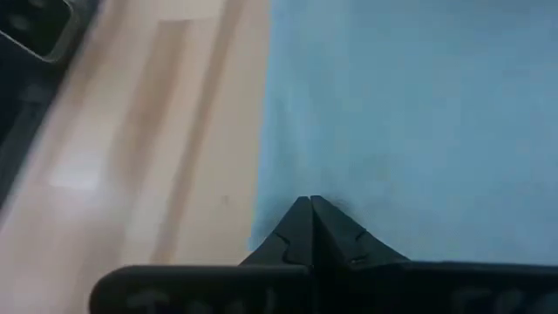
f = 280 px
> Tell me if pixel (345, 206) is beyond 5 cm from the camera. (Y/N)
Y.
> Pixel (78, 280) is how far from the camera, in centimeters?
12.6
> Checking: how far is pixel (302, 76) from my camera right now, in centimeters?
13.8
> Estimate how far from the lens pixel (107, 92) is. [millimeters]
164
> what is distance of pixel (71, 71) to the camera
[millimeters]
178
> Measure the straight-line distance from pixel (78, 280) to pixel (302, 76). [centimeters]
13.9
